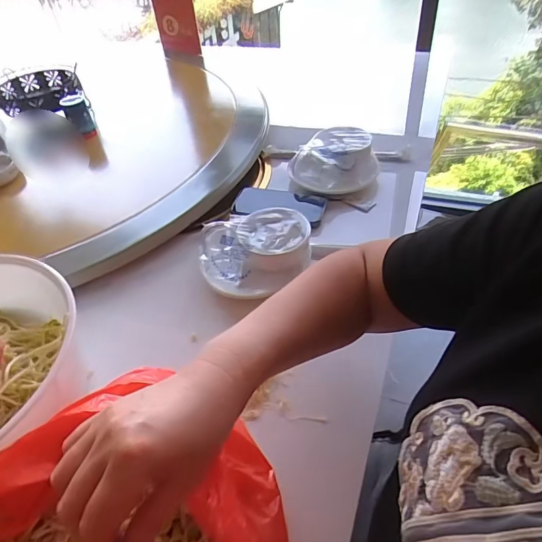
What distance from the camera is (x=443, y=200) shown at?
1.547 meters

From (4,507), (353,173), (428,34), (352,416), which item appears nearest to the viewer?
(4,507)

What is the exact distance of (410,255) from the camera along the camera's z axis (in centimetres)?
35.4

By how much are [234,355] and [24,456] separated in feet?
0.661

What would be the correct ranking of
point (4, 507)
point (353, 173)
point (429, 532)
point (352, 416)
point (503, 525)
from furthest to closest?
point (353, 173) > point (352, 416) > point (4, 507) > point (429, 532) > point (503, 525)

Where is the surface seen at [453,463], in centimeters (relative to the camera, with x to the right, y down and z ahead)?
(10.3, 10.9, 23.8)

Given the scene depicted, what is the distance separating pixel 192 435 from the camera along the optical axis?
24.1cm

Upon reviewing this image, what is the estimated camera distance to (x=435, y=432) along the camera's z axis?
25.7 cm

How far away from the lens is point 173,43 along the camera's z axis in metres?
1.374

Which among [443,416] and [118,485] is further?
[443,416]

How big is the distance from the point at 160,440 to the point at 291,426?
0.746ft

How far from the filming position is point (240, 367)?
27.9 cm

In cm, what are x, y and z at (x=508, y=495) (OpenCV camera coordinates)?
(11.9, 11.3, 21.3)

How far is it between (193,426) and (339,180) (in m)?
0.553

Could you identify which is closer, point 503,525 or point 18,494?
point 503,525

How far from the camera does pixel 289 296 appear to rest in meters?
0.359

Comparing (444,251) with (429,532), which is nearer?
(429,532)

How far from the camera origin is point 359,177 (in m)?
0.716

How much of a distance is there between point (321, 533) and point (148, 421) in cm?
22.3

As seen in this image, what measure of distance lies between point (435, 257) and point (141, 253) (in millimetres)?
423

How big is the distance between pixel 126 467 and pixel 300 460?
0.233 metres

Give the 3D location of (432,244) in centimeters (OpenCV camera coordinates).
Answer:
(13.0, -2.1, 33.9)

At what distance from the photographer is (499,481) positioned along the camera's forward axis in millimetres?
218
